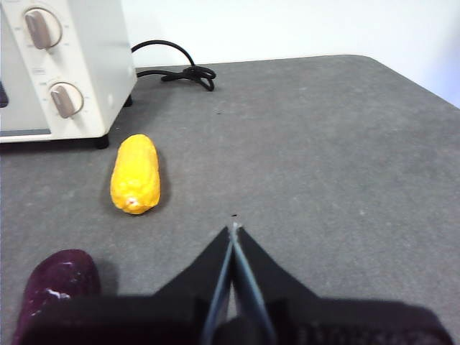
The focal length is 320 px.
**the yellow vegetable at (134, 183) how wide
(Unit: cm) Number only.**
4.3

**Tell me which of the purple vegetable at (67, 274) and the yellow vegetable at (134, 183) sits nearer to the lens.**
purple vegetable

